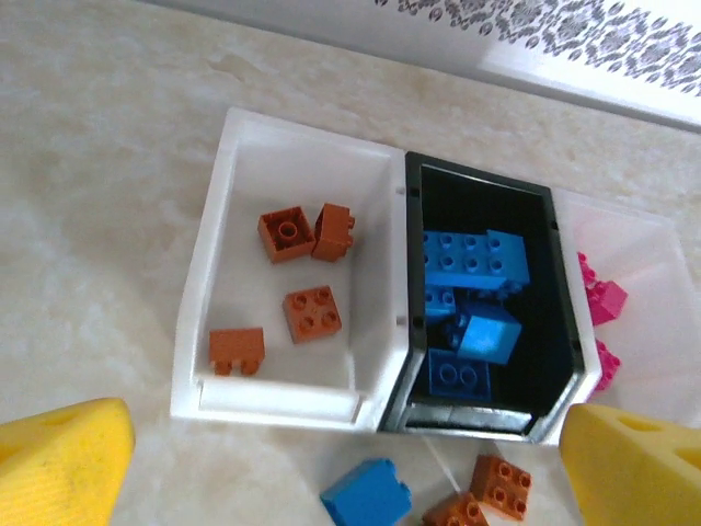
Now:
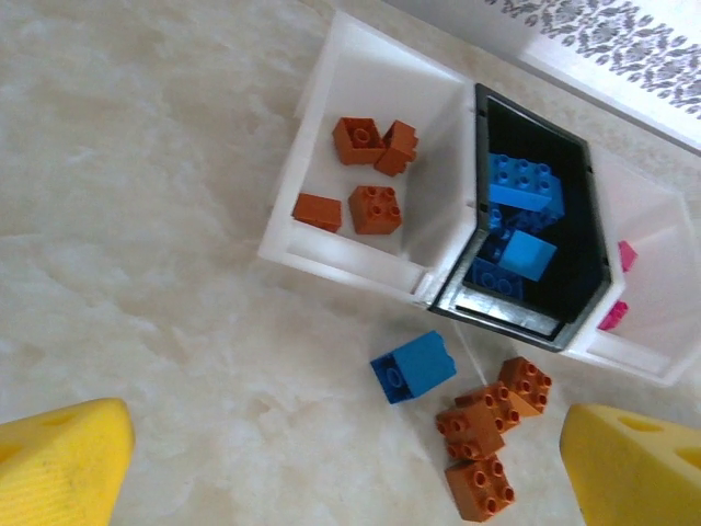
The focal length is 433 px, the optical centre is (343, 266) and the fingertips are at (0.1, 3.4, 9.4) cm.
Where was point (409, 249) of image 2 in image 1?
[354, 353]
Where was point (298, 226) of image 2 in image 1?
[206, 383]
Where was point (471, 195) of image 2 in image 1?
[403, 308]
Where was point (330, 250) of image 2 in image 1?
[249, 397]
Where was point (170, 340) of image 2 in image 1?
out of view
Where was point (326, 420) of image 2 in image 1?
out of view
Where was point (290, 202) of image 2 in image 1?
[189, 364]
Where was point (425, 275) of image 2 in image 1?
[364, 402]
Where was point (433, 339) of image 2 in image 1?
[381, 472]
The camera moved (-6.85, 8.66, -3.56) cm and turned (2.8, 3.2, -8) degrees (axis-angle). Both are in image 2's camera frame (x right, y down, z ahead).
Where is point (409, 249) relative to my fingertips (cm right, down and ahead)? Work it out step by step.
Match in image 1: (354, 353)
Lens distortion: small
Corrected for the turn = (354, 353) rotated by (-2.8, -3.2, 8) degrees = (316, 374)
Disparity in y = 374 − 249 = 125 px
Pixels from centre = 374 − 266 = 108 px
Depth = (focal length × move down − pixels from centre × move ahead) ÷ disparity = (433 × 8.66 − 108 × (-3.56)) ÷ 125 = (3749.78 − (-384.48)) ÷ 125 = 4134.26 ÷ 125 = 33.1 cm
Right of the camera = (x − centre x) × depth ÷ focal length = (409 − 343) × 33.1 ÷ 433 = 5.0 cm
Down from the camera = (y − centre y) × depth ÷ focal length = (249 − 266) × 33.1 ÷ 433 = -1.3 cm
Offset = (right, down, depth) − fingertips = (5.0, -1.3, 33.1) − (0.1, 3.4, 9.4) = (4.9, -4.7, 23.7) cm
Between the fingers? no
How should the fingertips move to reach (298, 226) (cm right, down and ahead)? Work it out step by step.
Match in image 1: (206, 383)
Lens distortion: small
Corrected for the turn = (206, 383) rotated by (-2.8, -3.2, 8) degrees = (160, 386)
Disparity in y = 386 − 226 = 160 px
Pixels from centre = 386 − 266 = 120 px
Depth = (focal length × move down − pixels from centre × move ahead) ÷ disparity = (433 × 8.66 − 120 × (-3.56)) ÷ 160 = (3749.78 − (-427.2)) ÷ 160 = 4176.98 ÷ 160 = 26.1 cm
Right of the camera = (x − centre x) × depth ÷ focal length = (298 − 343) × 26.1 ÷ 433 = -2.7 cm
Down from the camera = (y − centre y) × depth ÷ focal length = (226 − 266) × 26.1 ÷ 433 = -2.4 cm
Offset = (right, down, depth) − fingertips = (-2.7, -2.4, 26.1) − (0.1, 3.4, 9.4) = (-2.8, -5.8, 16.7) cm
Between the fingers? no
